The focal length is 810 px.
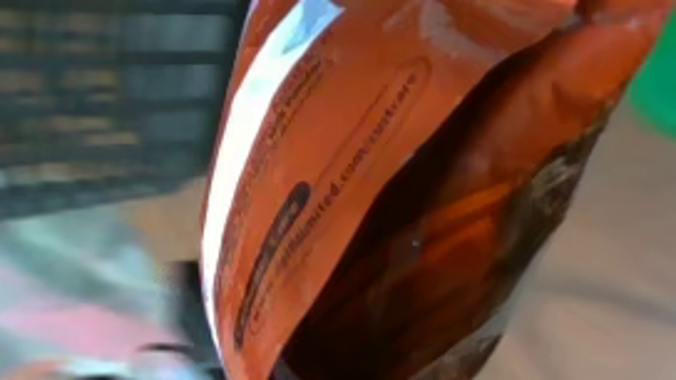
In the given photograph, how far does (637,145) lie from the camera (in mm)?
313

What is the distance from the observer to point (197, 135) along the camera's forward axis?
56.8 centimetres

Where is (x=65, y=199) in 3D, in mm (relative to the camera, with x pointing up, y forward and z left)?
(-7, 548, 187)

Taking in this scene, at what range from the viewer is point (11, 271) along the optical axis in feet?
3.388

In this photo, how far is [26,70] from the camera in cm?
47.3

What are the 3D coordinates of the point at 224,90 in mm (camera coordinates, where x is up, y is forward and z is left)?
(69, 554, 78)

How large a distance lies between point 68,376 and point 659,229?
99.5cm

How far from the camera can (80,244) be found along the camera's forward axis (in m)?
1.061

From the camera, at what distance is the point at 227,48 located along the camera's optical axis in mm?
532

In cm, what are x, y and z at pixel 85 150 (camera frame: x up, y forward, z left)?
(2.7, 53.2, 16.8)

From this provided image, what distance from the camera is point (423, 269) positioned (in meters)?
0.072

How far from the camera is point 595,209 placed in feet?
1.090

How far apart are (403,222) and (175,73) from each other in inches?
18.69

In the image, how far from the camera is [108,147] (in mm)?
539

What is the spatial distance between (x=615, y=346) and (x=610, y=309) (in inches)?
0.58
